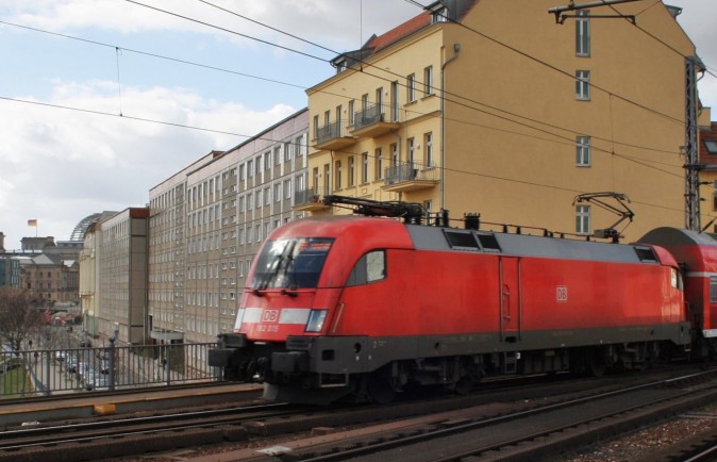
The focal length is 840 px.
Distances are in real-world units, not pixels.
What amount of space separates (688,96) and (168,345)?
16.7m

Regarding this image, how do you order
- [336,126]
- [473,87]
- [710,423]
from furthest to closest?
[336,126], [473,87], [710,423]

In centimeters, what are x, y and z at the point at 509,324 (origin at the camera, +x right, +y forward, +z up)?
(315, 1760, -196)

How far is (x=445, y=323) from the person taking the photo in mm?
15971

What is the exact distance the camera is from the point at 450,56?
3294 cm

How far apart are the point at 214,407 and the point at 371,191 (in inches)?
938

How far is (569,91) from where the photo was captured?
3662cm

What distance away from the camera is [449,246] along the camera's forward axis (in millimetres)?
16373

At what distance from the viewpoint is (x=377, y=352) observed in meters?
14.6

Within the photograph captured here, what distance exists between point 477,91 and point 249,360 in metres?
21.3

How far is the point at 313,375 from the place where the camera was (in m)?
14.6

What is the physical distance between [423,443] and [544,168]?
26252 millimetres

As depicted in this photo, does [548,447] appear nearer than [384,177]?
Yes

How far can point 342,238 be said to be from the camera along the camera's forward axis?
14562mm

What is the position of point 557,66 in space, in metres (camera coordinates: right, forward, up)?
(8.48, 36.55, 6.96)

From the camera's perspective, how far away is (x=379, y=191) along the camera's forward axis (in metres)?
37.3

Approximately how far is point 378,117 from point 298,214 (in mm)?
12815

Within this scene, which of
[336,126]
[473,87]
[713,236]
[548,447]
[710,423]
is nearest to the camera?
[548,447]

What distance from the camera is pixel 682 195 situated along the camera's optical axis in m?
41.7

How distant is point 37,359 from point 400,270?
24.8 feet

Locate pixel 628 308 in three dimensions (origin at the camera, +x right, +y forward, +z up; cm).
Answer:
(683, 2137, -196)

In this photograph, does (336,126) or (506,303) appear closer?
(506,303)

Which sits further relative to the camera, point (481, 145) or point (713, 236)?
point (481, 145)
